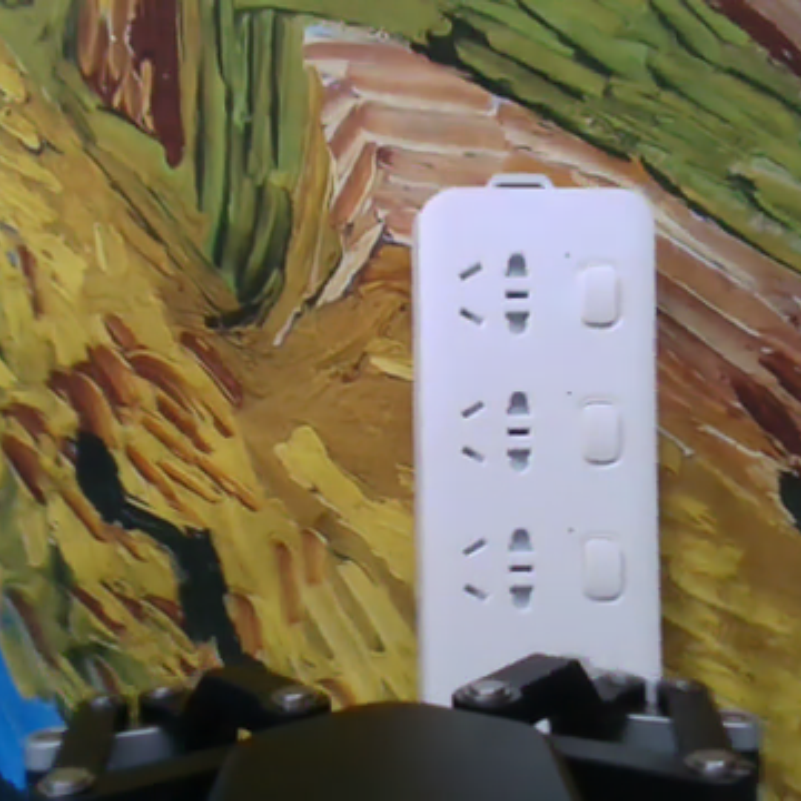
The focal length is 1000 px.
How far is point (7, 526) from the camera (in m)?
0.319
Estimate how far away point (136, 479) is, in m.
0.322
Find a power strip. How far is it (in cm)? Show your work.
Position in the image: (532, 256)
Opposite edges: (414, 440), (655, 436)
Apparent span = √((655 − 414)² + (440 − 436)²) = 241 px
Physical span ≈ 7.3 cm
Distance from the camera = focal length × physical span ÷ apparent span = 1000 × 7.3 ÷ 241 = 30.3 cm
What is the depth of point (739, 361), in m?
0.338
